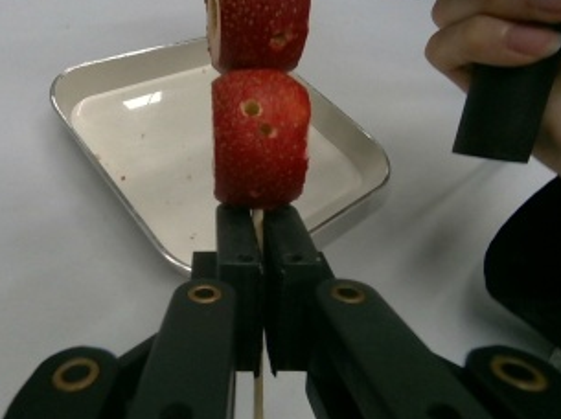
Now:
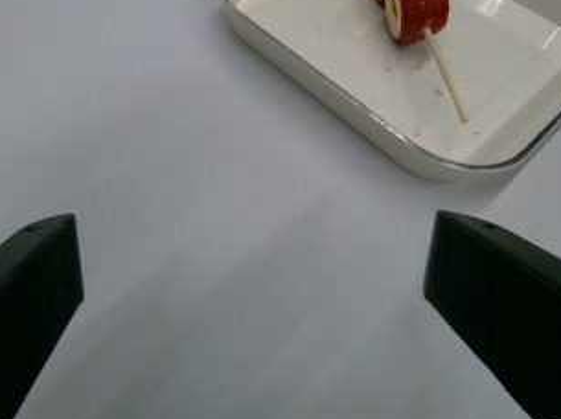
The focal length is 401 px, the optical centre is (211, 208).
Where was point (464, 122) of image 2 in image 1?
hidden
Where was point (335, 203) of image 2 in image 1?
[96, 291]
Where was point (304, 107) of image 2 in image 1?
[103, 200]
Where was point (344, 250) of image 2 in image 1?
[86, 336]
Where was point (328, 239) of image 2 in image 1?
[74, 324]
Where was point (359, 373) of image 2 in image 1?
out of view
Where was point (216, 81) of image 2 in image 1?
[31, 167]
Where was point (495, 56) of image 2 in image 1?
hidden
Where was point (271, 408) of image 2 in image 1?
out of view
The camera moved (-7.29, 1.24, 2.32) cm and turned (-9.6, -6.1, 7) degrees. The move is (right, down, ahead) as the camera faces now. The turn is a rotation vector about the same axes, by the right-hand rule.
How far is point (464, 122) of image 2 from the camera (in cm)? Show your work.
Match in image 1: hidden, so can't triangulate
Estimated depth ≈ 16.7 cm
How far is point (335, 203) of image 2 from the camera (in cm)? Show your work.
Match in image 1: (96, 291)
Lens distortion: small
Without the rotation = (96, 291) rotated by (9.6, 6.1, -7) degrees = (149, 232)
Shift in x = 149 - 335 = -186 px
Pixels from centre = 149 - 211 = -62 px
Depth = (focal length · move right - pixels from centre · move ahead) / shift = (401 · (-7.29) - (-62) · 2.32) / (-186) = (-2923.29 - (-143.84)) / (-186) = -2779.45 / (-186) = 14.9 cm
